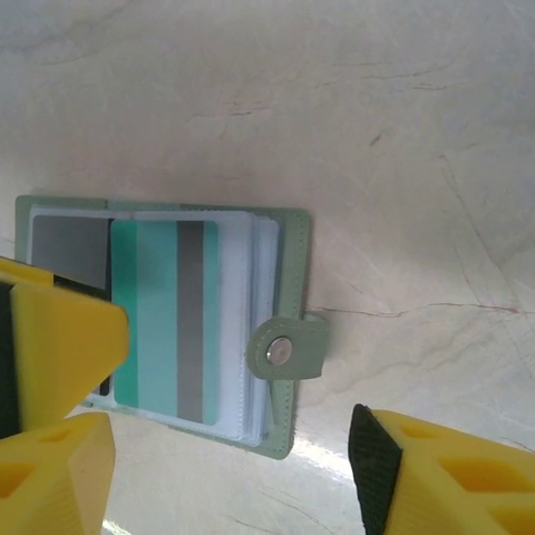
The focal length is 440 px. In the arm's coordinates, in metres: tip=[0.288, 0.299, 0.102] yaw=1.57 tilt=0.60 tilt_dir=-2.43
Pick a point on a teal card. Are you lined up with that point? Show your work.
Teal card: at (166, 318)
Where the gripper would land if lowered straight down: (316, 361)
Error right in the image ≈ -0.067 m
Error up in the image ≈ 0.012 m
Image right, in the arm's axes = (cos(yaw), sin(yaw)) = (cos(1.57), sin(1.57)) = (0.001, 1.000)
Image up, in the arm's axes = (-sin(yaw), cos(yaw)) = (-1.000, 0.001)
Move = error right * image right + error up * image up = -0.067 * (0.001, 1.000) + 0.012 * (-1.000, 0.001) = (-0.012, -0.067) m
Target = tip + move = (0.288, 0.299) + (-0.012, -0.067) = (0.276, 0.232) m
Length of the move = sqrt((-0.012)^2 + (-0.067)^2) = 0.068 m
Lined up (within 0.02 m)? 0.068 >= 0.02, so no
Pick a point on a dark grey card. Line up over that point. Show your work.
Dark grey card: at (66, 245)
Where the gripper would land if lowered straight down: (316, 361)
Error right in the image ≈ -0.126 m
Error up in the image ≈ 0.046 m
Image right, in the arm's axes = (cos(yaw), sin(yaw)) = (cos(1.57), sin(1.57)) = (0.001, 1.000)
Image up, in the arm's axes = (-sin(yaw), cos(yaw)) = (-1.000, 0.001)
Move = error right * image right + error up * image up = -0.126 * (0.001, 1.000) + 0.046 * (-1.000, 0.001) = (-0.046, -0.126) m
Target = tip + move = (0.288, 0.299) + (-0.046, -0.126) = (0.242, 0.173) m
Length of the move = sqrt((-0.046)^2 + (-0.126)^2) = 0.134 m
Lined up to begin with (within 0.02 m)? 0.134 >= 0.02, so no
